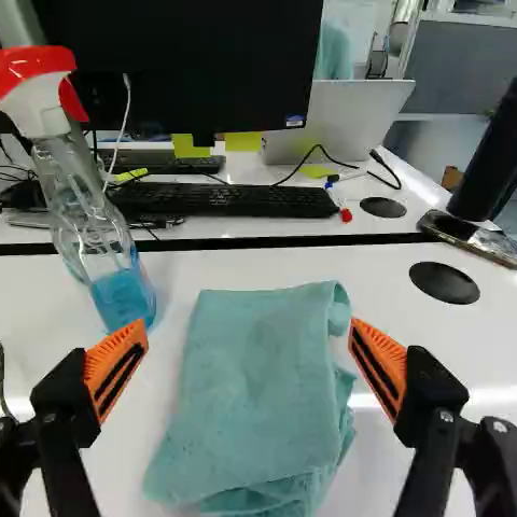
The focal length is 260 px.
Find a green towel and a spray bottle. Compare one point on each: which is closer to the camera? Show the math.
Green towel: at (260, 435), depth: about 18.3 cm
Spray bottle: at (21, 81), depth: about 16.3 cm
Comparison: 16.3 < 18.3
Closer to the camera: spray bottle
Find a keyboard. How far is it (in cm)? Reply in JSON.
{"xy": [135, 198], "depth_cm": 49.2}
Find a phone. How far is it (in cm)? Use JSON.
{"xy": [491, 245], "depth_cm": 42.5}
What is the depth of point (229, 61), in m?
0.408
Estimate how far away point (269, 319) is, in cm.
27.7
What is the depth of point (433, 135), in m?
2.026
